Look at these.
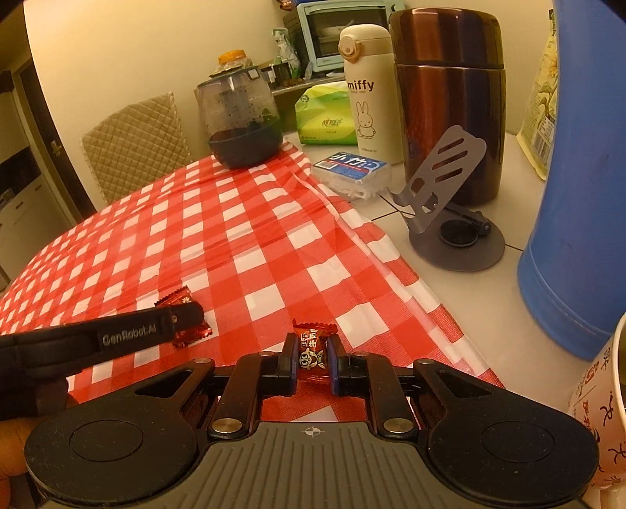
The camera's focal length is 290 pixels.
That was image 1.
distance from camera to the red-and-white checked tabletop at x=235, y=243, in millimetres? Approximately 289 millimetres.
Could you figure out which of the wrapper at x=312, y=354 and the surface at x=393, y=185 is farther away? The more distant is the surface at x=393, y=185.
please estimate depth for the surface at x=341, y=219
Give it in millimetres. The surface at x=341, y=219 sits about 270 millimetres away.
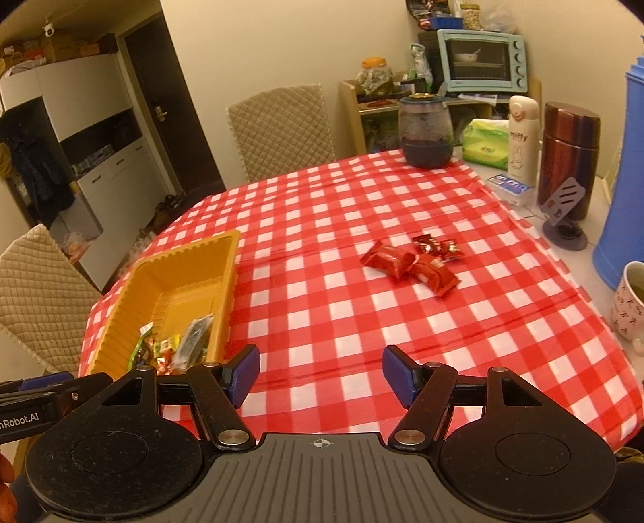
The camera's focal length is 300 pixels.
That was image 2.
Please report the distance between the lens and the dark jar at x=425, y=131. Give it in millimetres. 567 millimetres from the camera.
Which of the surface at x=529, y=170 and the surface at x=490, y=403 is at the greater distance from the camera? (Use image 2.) That would be the surface at x=529, y=170.
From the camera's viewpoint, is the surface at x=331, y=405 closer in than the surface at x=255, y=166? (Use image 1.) yes
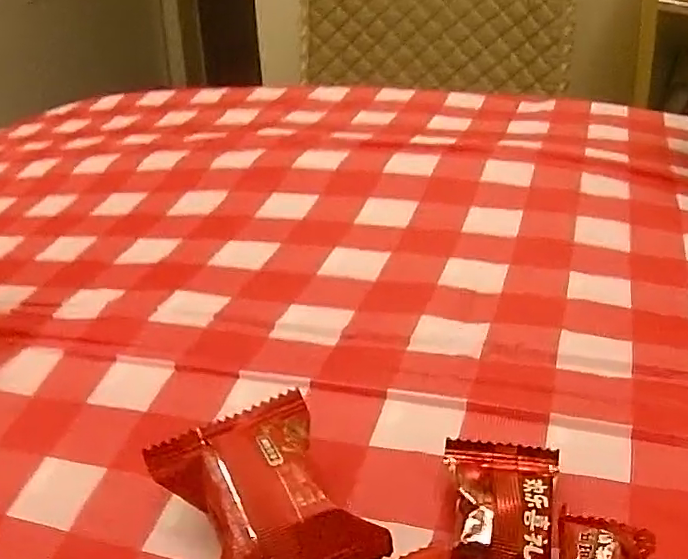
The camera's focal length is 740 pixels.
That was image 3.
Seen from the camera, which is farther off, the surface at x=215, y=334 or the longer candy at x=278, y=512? The surface at x=215, y=334 is the more distant one.
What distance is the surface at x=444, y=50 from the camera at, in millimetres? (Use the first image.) I'd estimate 177 millimetres.
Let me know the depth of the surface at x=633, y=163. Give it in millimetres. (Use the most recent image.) Estimated at 441 millimetres.
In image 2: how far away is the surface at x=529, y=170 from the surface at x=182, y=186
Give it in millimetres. approx 3538 millimetres
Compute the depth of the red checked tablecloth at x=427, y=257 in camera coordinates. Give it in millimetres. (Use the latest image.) 342 millimetres from the camera.
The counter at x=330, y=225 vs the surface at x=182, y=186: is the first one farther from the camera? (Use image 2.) no
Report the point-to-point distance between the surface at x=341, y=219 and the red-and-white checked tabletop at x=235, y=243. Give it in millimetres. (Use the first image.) 109 millimetres
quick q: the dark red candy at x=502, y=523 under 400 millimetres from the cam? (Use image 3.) yes
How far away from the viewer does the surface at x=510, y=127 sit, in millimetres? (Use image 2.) Maybe 451 millimetres.
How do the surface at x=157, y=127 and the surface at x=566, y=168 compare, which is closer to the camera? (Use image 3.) Should be the surface at x=566, y=168.
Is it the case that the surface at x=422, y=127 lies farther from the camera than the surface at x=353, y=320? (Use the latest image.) yes
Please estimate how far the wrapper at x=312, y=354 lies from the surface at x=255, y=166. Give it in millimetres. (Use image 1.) approx 393 millimetres
